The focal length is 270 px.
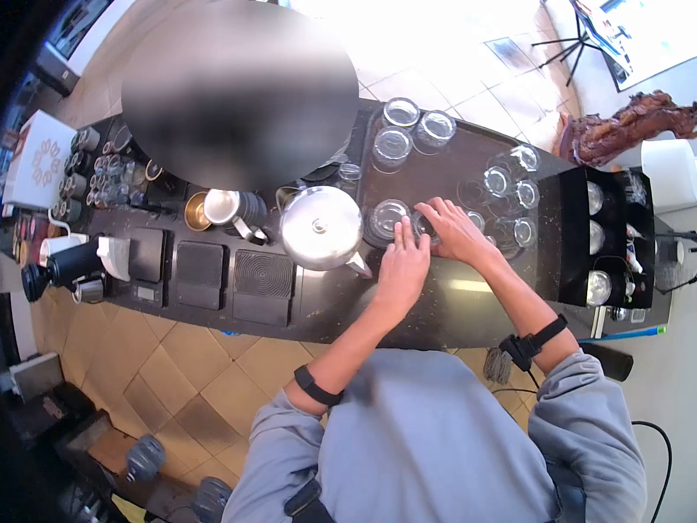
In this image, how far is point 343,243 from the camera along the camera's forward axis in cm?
38.4

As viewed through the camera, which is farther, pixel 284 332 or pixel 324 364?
pixel 284 332

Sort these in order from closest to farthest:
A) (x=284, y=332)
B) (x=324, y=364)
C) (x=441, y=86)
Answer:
(x=324, y=364)
(x=284, y=332)
(x=441, y=86)

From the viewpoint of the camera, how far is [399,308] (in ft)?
1.269

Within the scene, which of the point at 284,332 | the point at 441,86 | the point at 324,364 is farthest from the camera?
the point at 441,86

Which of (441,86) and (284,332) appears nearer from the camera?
(284,332)

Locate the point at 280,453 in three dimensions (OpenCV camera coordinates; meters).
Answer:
(-0.097, 0.242, 0.272)

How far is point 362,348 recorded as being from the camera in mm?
382

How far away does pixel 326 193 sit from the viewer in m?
0.374

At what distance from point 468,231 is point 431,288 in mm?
250

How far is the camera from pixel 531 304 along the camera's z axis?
0.334m

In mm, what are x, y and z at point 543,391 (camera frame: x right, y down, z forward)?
(276, 193, 280)

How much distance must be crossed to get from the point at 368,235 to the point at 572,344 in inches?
17.62

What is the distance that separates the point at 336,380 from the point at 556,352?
1.117 ft

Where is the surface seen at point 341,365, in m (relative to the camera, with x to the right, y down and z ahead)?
(-0.013, 0.150, 0.371)

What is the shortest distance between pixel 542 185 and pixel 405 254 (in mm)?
589

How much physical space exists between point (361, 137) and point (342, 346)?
0.466 m

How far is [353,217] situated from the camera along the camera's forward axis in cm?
38.0

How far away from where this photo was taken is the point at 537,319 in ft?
1.085

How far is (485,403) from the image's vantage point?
28.2 centimetres

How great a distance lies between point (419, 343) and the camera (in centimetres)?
61.0

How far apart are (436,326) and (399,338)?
10.0 cm
